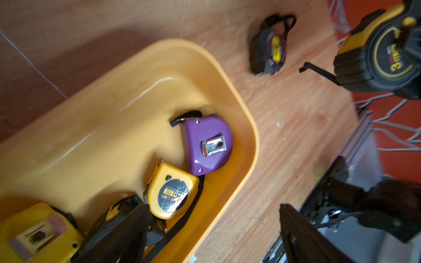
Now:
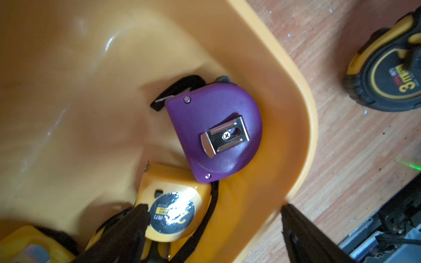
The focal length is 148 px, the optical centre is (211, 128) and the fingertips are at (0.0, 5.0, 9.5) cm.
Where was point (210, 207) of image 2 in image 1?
[197, 194]
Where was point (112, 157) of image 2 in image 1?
[132, 154]
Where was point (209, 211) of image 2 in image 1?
[196, 197]
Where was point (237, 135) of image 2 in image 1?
[220, 146]
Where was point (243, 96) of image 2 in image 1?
[224, 125]
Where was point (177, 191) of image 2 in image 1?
[180, 178]
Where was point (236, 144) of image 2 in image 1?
[219, 151]
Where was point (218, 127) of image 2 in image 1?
[211, 139]
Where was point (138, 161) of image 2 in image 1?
[149, 159]
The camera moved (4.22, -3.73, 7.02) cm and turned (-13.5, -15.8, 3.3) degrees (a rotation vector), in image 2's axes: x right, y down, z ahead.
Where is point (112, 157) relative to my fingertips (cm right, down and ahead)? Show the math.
Same point in image 1: (132, 154)
Lens distortion: small
Corrected for the turn = (132, 154) rotated by (13.5, 15.8, -3.3) degrees = (180, 121)
Parallax in x = 180 - 112 = 68 px
Pixels from centre = 180 - 211 = -31 px
Depth = (focal length * move right - pixels from centre * move ahead) / parallax = (148 * 4.22 - (-31) * 7.02) / 68 = (624.56 - (-217.62)) / 68 = 842.18 / 68 = 12.4 cm
Right of the camera: about -8.4 cm
Down from the camera: about 2.3 cm
Offset = (right, down, depth) - fingertips = (-8.4, 2.3, 12.4) - (0.0, 5.0, 9.5) = (-8.4, -2.7, 2.9) cm
Is that point where the fingertips would close? no
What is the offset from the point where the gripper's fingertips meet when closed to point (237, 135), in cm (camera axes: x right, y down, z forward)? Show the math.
Same point in image 1: (220, 146)
Lens distortion: small
Corrected for the turn = (220, 146) rotated by (13.5, 15.8, -3.3) degrees = (263, 109)
Parallax in x = 263 - 237 = 26 px
Pixels from centre = 263 - 211 = 52 px
Depth = (focal length * move right - pixels from centre * move ahead) / parallax = (148 * 4.22 - 52 * 7.02) / 26 = (624.56 - 365.04) / 26 = 259.52 / 26 = 10.0 cm
Right of the camera = (x - centre x) * depth / focal length = (237 - 211) * 10.0 / 148 = 1.8 cm
Down from the camera = (y - centre y) * depth / focal length = (135 - 128) * 10.0 / 148 = 0.5 cm
Offset = (right, down, depth) - fingertips = (1.8, 0.5, 10.0) - (0.0, 5.0, 9.5) = (1.8, -4.5, 0.5) cm
Is that point where the fingertips would close? no
